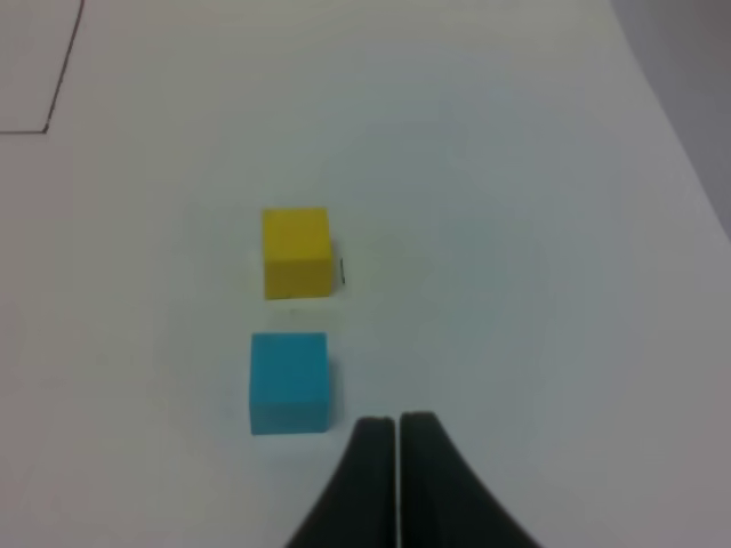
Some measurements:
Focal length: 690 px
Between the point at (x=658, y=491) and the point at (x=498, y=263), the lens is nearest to the point at (x=658, y=491).
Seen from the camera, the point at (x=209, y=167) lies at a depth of 47.6cm.
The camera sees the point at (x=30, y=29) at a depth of 55.2cm.
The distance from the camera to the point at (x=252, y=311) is 40.6cm.
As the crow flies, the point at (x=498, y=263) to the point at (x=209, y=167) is 20.7cm.
